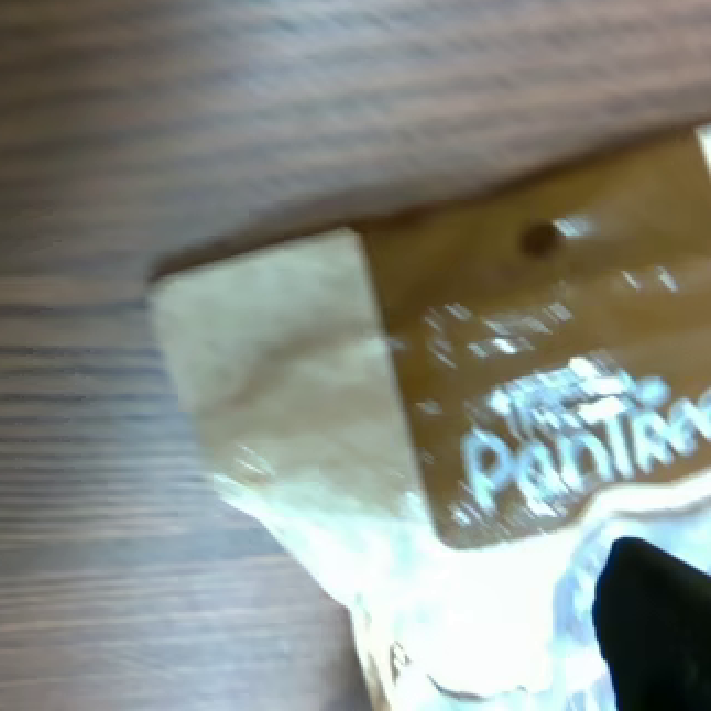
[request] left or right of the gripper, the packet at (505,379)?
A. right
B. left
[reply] A
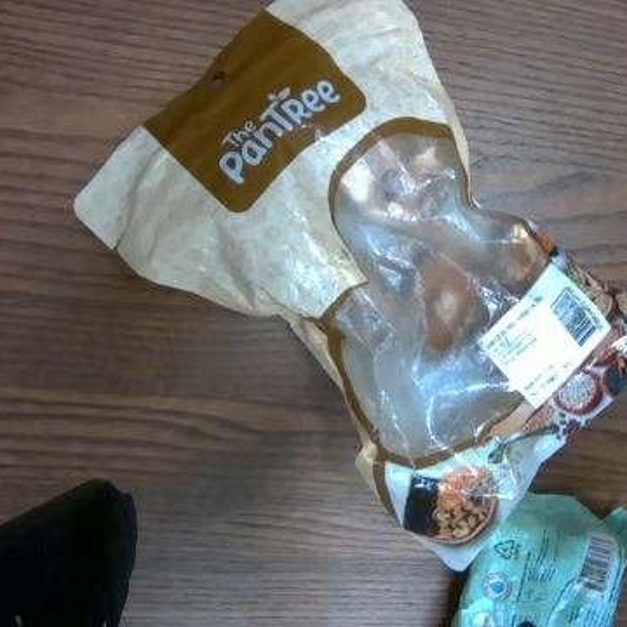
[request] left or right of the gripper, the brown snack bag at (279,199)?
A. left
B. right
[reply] A
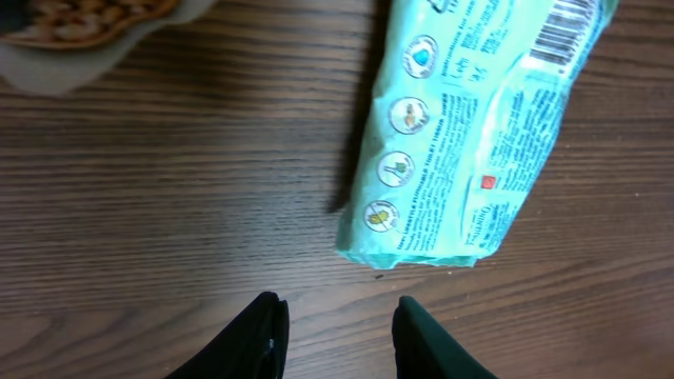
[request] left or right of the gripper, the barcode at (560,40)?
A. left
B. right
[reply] B
